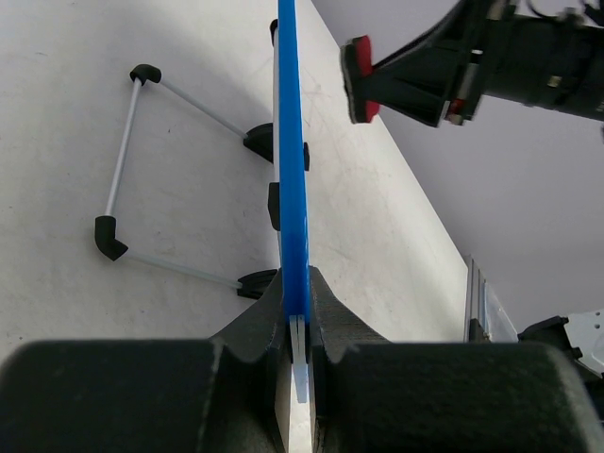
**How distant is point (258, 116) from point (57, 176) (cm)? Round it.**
about 22 cm

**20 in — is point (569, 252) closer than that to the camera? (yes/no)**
no

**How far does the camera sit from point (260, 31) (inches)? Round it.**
about 18 in

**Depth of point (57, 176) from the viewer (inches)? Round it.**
about 8 in

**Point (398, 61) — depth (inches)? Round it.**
about 12 in

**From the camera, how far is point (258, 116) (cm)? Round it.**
about 39 cm

